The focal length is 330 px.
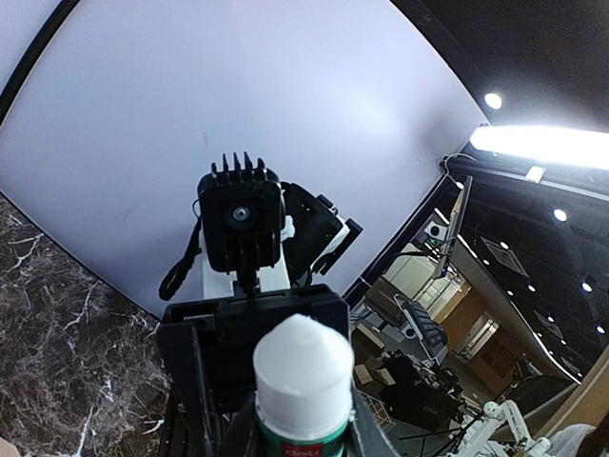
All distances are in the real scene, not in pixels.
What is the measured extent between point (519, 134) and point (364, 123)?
0.346 meters

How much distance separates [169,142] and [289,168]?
273mm

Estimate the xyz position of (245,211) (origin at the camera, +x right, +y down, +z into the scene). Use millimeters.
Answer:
(-23, -8, 150)

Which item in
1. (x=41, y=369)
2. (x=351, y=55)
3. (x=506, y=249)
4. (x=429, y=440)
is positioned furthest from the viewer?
(x=506, y=249)

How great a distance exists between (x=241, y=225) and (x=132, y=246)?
662 millimetres

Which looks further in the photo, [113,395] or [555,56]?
[555,56]

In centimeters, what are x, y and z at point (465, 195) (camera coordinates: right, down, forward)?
(35.9, -7.3, 62.7)

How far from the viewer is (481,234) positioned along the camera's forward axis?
5.020 meters

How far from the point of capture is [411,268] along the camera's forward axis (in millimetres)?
4740

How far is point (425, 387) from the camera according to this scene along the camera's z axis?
2.981 m

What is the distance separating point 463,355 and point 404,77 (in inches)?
229.72

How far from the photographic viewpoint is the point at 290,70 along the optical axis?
659 mm

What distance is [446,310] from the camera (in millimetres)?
5212

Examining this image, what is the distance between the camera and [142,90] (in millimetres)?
621

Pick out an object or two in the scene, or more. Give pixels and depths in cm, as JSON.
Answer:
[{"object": "upright glue stick", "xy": [303, 366], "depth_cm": 6.2}]

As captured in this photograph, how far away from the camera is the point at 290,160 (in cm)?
71.2

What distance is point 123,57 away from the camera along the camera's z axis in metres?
0.591

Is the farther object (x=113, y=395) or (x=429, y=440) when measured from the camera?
(x=429, y=440)
